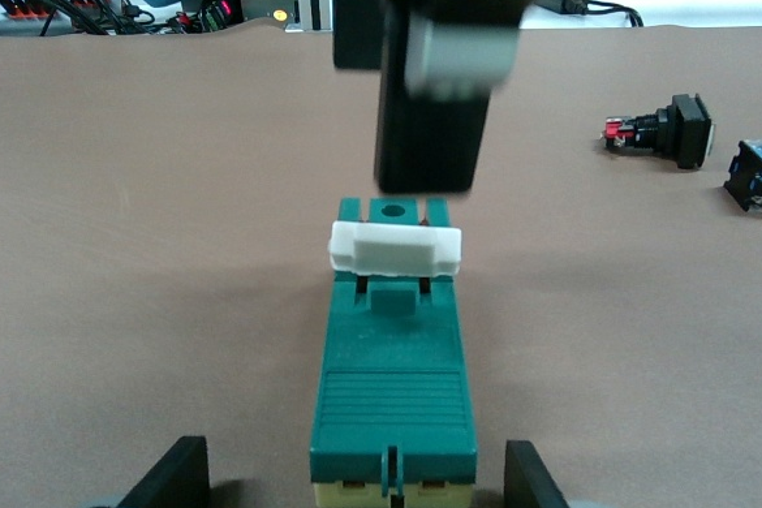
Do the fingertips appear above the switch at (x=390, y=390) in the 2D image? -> No.
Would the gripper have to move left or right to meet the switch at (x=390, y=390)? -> I'd say right.
